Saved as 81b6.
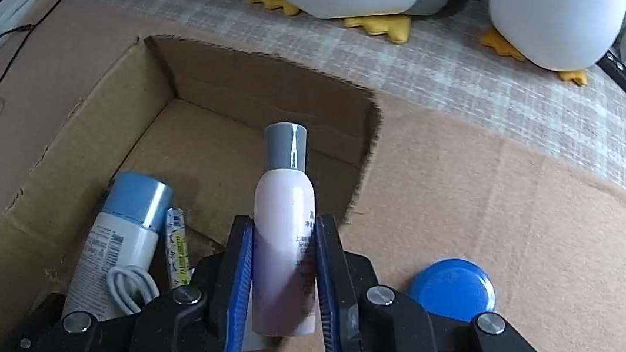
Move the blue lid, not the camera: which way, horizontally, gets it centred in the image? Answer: Left.
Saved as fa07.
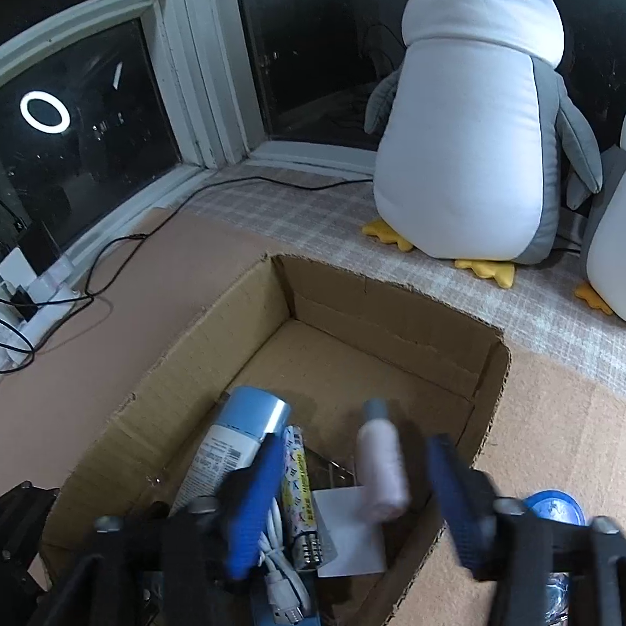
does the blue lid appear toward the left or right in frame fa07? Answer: Right.
